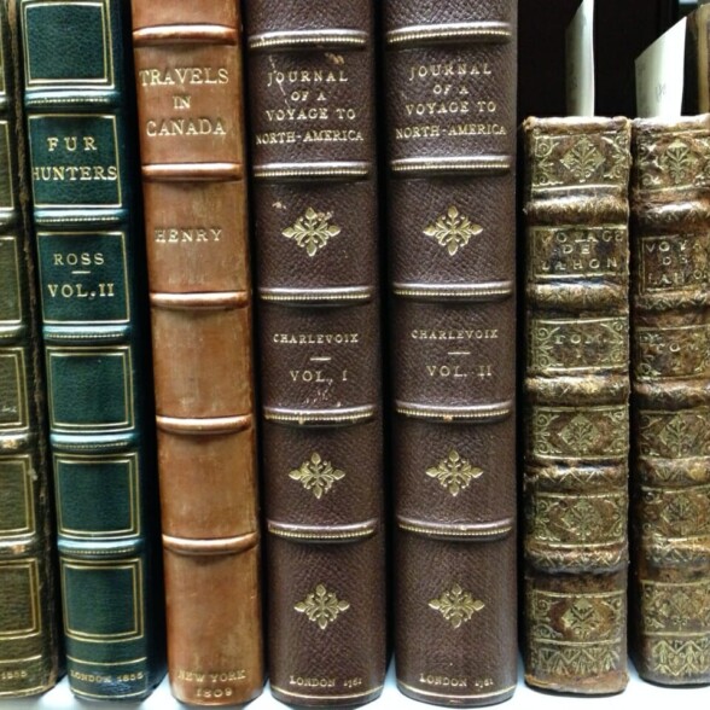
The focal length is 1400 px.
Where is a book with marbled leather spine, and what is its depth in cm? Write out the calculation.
Pixel: (576, 402)
Edge pixels: (576, 117), (576, 692)
Apparent span = 692 − 117 = 575 px
True span ≈ 16.5 cm
Depth = focal length × true span / apparent span = 1400 × 16.5 / 575 = 40.2 cm
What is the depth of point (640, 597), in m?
0.417
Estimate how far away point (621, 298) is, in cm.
39.8
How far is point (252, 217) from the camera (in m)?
0.401
